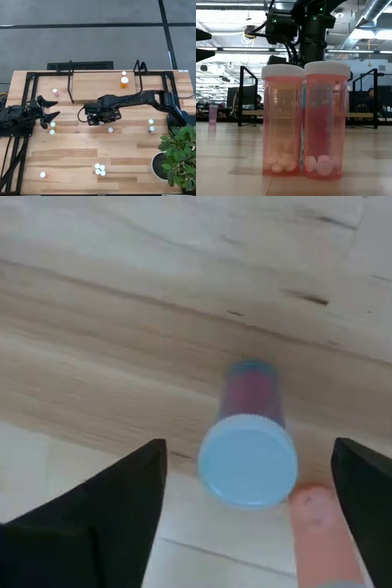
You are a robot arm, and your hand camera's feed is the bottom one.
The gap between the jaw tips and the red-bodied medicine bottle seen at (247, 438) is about 0.6 inches.
